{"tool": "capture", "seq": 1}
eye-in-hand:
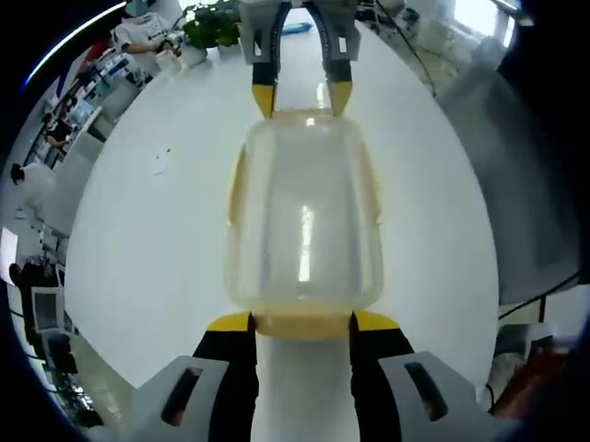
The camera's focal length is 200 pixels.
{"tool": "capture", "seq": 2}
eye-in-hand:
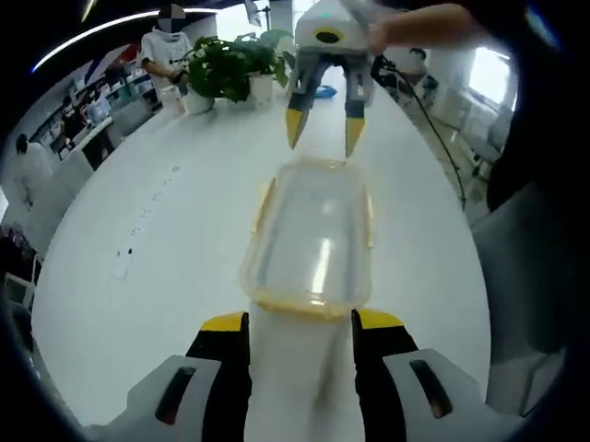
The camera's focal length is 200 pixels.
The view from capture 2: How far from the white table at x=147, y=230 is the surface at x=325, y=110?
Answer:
22.2 inches
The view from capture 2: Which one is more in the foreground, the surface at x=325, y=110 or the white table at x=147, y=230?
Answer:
the white table at x=147, y=230
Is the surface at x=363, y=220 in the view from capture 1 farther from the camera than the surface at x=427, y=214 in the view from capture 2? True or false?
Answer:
false
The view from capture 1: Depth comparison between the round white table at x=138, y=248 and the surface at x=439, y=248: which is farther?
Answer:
the round white table at x=138, y=248
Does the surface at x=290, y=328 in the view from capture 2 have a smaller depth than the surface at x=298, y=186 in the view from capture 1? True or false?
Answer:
true
